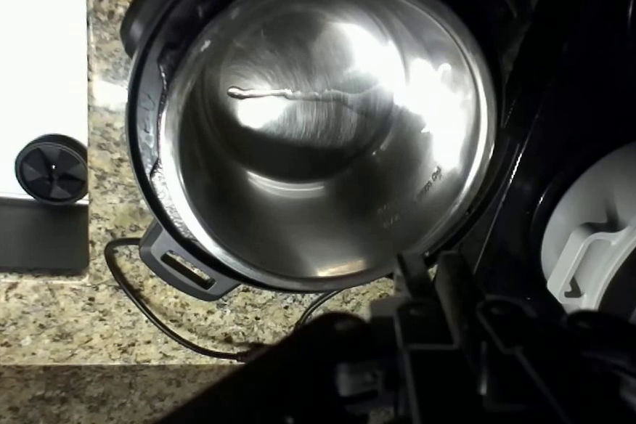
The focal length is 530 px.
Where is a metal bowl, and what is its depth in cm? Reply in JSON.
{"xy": [331, 112], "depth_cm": 42.2}
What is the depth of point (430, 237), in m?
0.366
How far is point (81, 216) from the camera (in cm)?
65.4
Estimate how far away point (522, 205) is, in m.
0.576
